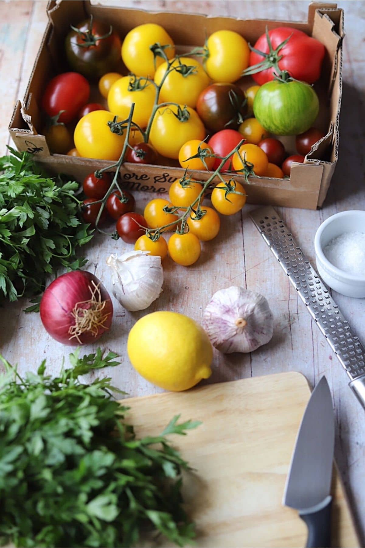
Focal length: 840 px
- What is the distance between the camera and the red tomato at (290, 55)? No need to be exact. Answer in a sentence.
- Along the camera's viewing axis, the red tomato at (290, 55) is 0.92m out.
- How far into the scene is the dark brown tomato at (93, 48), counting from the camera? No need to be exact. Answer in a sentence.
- The range from the camera to the dark brown tomato at (93, 48) is 0.96m.
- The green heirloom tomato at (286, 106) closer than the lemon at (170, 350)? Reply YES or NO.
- NO
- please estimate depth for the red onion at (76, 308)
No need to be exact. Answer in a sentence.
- The range from the camera to the red onion at (76, 308) is 0.79m.
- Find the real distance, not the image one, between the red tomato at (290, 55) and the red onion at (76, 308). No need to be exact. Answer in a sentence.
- The red onion at (76, 308) lies at a distance from the red tomato at (290, 55) of about 0.37m.
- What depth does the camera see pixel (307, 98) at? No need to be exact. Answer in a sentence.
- The distance from the camera to pixel (307, 98) is 0.86m.
